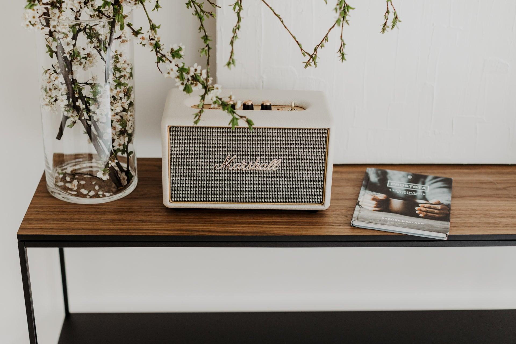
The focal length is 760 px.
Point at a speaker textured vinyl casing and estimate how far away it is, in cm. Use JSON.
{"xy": [248, 154], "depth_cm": 115.6}
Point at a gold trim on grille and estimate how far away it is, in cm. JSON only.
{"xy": [242, 203], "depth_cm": 119.0}
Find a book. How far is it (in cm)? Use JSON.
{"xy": [404, 203], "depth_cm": 122.9}
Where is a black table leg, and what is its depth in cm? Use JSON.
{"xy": [64, 281], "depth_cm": 149.4}
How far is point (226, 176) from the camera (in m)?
1.173
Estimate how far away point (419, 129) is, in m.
1.372
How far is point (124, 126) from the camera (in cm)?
120.0
